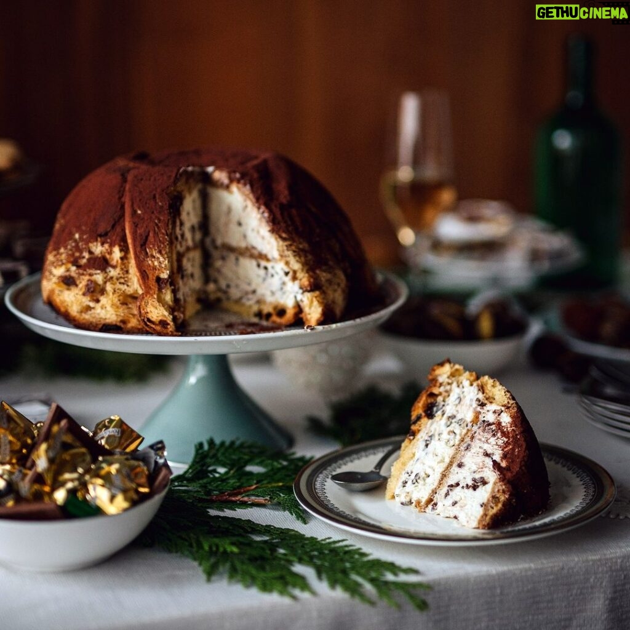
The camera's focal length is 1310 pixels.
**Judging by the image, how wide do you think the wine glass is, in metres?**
0.07

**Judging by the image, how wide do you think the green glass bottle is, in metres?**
0.10

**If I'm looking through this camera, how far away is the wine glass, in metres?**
1.37

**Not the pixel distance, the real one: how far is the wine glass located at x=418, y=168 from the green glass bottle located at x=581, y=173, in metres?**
0.23

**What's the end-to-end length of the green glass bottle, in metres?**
0.29

